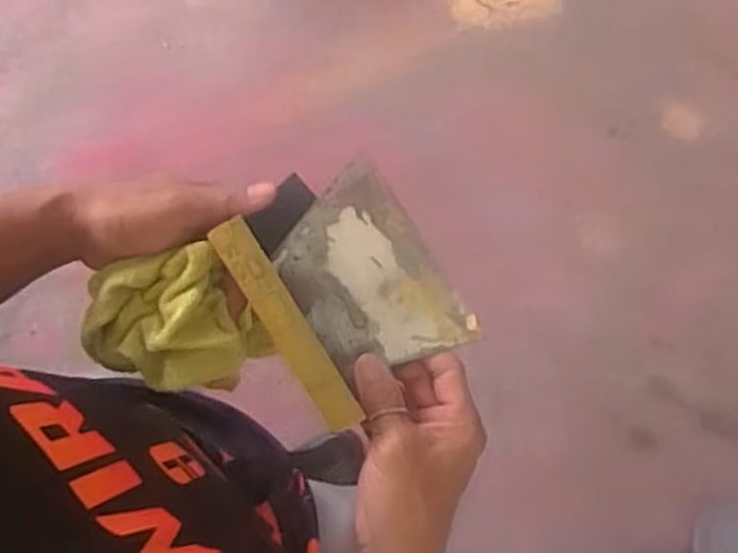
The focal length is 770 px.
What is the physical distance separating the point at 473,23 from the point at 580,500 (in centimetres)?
97.4

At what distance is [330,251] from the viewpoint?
484 millimetres

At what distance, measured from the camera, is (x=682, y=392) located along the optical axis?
1422 mm

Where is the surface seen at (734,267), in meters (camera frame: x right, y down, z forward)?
(0.708, -0.018, 1.486)

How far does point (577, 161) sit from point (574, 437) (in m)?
0.54

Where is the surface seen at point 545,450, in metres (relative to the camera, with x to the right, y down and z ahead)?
(0.324, 0.320, 1.408)

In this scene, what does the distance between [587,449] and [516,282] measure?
1.113ft

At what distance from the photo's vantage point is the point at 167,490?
0.39 metres

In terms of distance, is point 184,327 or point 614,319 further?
point 614,319

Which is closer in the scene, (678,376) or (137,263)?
(137,263)

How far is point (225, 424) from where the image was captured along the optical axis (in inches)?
28.14

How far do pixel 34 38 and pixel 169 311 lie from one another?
1.34 metres

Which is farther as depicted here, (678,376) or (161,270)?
(678,376)

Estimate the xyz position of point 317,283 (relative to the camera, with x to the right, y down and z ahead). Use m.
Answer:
(-0.033, 0.005, 0.486)

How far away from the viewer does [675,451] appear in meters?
1.38

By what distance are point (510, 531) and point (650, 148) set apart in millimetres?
789

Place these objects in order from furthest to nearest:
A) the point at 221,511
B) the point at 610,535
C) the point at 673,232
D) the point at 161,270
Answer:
the point at 673,232
the point at 610,535
the point at 161,270
the point at 221,511

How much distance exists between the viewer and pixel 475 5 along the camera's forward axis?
1.62 meters

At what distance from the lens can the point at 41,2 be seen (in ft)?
5.25

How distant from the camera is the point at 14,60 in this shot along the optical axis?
157.5cm

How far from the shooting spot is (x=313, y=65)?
156.4cm

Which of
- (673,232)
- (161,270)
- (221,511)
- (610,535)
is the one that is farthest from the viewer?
(673,232)

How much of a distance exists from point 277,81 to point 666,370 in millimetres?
948
